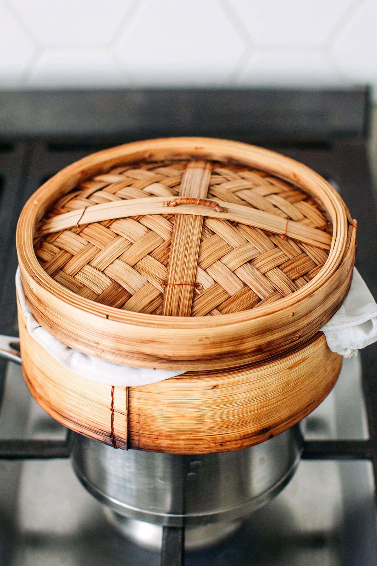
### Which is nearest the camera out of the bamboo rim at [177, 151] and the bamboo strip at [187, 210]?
The bamboo strip.

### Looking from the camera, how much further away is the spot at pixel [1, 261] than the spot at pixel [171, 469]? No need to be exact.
Around 23 cm.

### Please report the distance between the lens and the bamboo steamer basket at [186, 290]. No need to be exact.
Around 54 cm.

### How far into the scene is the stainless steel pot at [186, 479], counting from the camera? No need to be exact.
Around 59 cm.

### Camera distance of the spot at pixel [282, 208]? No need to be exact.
Around 62 cm.

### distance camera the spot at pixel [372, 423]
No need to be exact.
Around 69 cm.

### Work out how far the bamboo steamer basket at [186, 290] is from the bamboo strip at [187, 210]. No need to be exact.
Around 7 cm.

